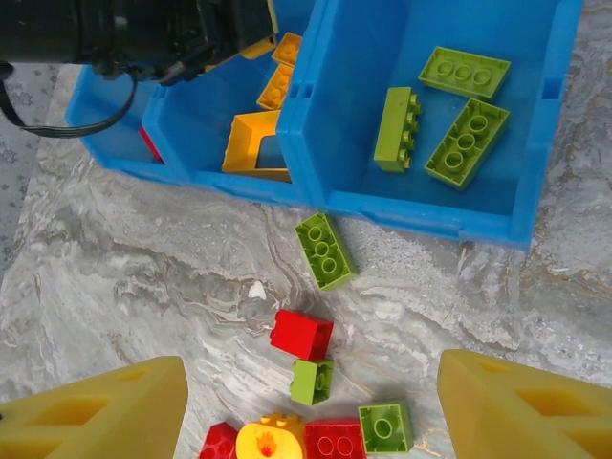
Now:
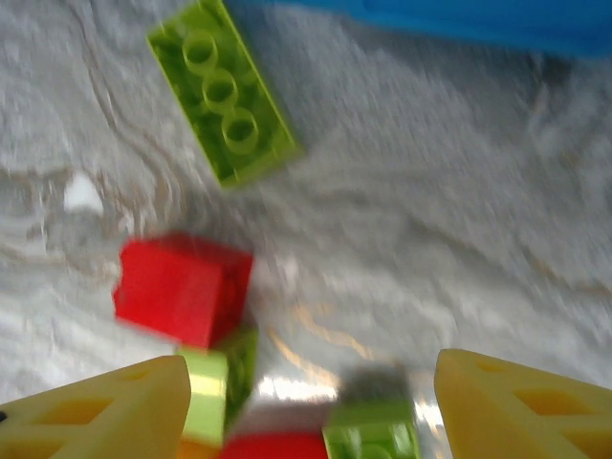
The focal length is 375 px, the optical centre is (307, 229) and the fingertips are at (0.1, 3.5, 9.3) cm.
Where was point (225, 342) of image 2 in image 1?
[317, 361]
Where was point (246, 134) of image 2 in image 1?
[332, 267]
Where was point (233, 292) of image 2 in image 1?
[322, 338]
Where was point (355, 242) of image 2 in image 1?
[380, 318]
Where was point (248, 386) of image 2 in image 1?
[326, 390]
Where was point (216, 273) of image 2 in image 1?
[314, 327]
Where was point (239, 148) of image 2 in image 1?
[329, 273]
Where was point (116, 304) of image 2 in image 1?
[271, 338]
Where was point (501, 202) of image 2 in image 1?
[448, 301]
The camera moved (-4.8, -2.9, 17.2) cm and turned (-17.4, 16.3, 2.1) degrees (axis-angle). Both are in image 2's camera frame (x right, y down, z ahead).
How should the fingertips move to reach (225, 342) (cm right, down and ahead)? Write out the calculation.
Same point in image 1: (317, 361)
Lens distortion: small
Corrected for the turn = (317, 361) rotated by (17.4, -16.3, -2.1) degrees = (213, 245)
Disparity in y = 245 - 342 = -97 px
Pixels from centre = 245 - 229 = 16 px
Depth = (focal length * move down - pixels from centre * move ahead) / disparity = (375 * (-2.9) - 16 * 17.2) / (-97) = (-1087.5 - 275.2) / (-97) = -1362.7 / (-97) = 14.0 cm
Right of the camera = (x - centre x) * depth / focal length = (225 - 307) * 14.0 / 375 = -3.1 cm
Down from the camera = (y - centre y) * depth / focal length = (342 - 229) * 14.0 / 375 = 4.2 cm
From the fingertips = (right, down, depth) - fingertips = (-3.1, 4.2, 14.0) - (0.1, 3.5, 9.3) = (-3.2, 0.7, 4.7) cm
Is that point where the fingertips would close? no
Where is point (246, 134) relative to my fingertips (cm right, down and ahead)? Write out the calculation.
Same point in image 1: (332, 267)
Lens distortion: small
Corrected for the turn = (332, 267) rotated by (17.4, -16.3, -2.1) degrees = (222, 152)
Disparity in x = 222 - 246 = -24 px
Pixels from centre = 222 - 307 = -85 px
Depth = (focal length * move right - pixels from centre * move ahead) / disparity = (375 * (-4.8) - (-85) * 17.2) / (-24) = (-1800 - (-1462)) / (-24) = -338 / (-24) = 14.1 cm
Right of the camera = (x - centre x) * depth / focal length = (246 - 307) * 14.1 / 375 = -2.3 cm
Down from the camera = (y - centre y) * depth / focal length = (134 - 229) * 14.1 / 375 = -3.6 cm
From the fingertips = (right, down, depth) - fingertips = (-2.3, -3.6, 14.1) - (0.1, 3.5, 9.3) = (-2.4, -7.1, 4.8) cm
Is that point where the fingertips would close? no
